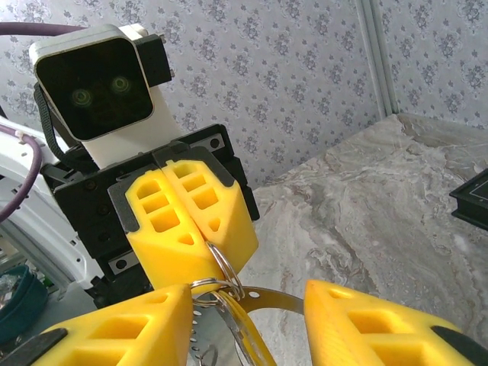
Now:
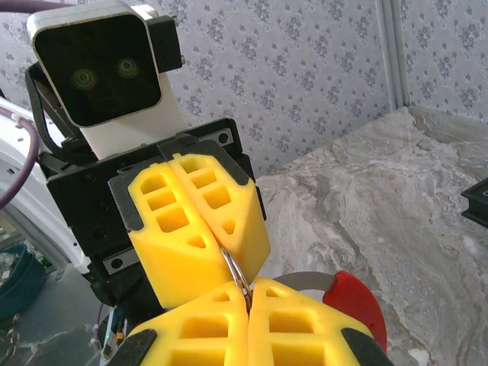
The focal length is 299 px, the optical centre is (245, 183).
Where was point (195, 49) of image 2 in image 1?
[189, 68]
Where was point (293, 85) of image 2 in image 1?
[284, 98]
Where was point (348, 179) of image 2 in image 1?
[342, 186]
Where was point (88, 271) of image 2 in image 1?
[91, 286]
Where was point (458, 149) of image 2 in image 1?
[446, 152]
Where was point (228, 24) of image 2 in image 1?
[219, 43]
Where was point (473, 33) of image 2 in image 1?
[451, 42]
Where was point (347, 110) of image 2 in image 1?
[338, 120]
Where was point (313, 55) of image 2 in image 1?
[302, 69]
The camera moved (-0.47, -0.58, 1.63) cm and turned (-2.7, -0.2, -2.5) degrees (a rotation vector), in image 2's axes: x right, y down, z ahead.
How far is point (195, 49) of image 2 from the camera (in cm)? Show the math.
Same point in image 1: (189, 68)
Lens distortion: small
With the camera's turn undone = (189, 68) rotated by (2.7, 0.2, 2.5) degrees = (194, 49)
Shift in x = 194 - 195 = -1 px, too small to triangulate
Estimated depth: about 66.7 cm
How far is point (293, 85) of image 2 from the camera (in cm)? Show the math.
Same point in image 1: (284, 98)
Lens distortion: small
With the camera's turn undone = (284, 98) rotated by (2.7, 0.2, 2.5) degrees = (290, 84)
Shift in x = 290 - 293 = -3 px, too small to triangulate
Estimated depth: about 76.0 cm
